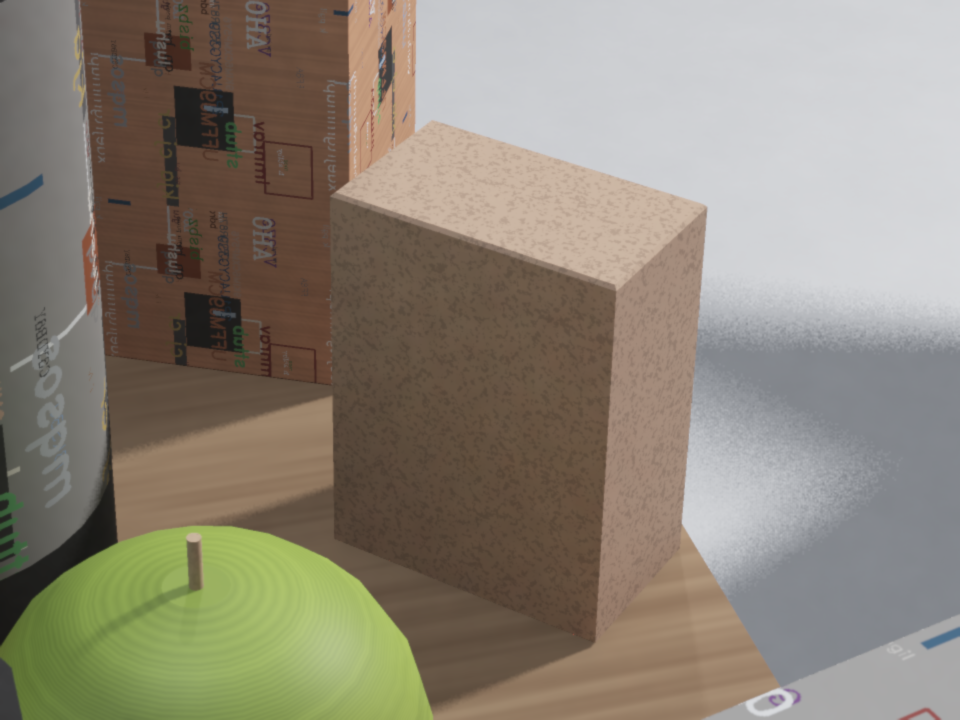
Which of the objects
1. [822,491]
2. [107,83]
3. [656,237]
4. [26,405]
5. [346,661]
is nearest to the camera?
[346,661]

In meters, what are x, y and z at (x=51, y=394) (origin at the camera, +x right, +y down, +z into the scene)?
(-0.079, 0.006, 0.472)

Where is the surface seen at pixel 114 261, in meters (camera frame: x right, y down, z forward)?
(-0.086, -0.023, 0.601)

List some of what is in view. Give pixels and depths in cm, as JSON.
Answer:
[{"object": "box", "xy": [513, 373], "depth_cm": 50.7}]

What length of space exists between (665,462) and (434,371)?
0.05 m

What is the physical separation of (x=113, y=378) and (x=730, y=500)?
42.26 inches

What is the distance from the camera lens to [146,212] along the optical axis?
591 mm

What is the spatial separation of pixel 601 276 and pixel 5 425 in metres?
0.11

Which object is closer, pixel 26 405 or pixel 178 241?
pixel 26 405

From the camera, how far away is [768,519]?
1.63m

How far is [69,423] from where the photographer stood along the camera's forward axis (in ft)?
1.58

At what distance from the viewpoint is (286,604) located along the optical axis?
0.43 meters

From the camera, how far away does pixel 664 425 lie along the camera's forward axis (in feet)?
1.73

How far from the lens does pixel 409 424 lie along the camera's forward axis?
1.735 feet

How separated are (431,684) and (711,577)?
70mm

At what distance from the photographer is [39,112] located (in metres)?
0.44

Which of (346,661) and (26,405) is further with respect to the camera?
(26,405)

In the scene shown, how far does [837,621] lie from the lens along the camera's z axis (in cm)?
155.0
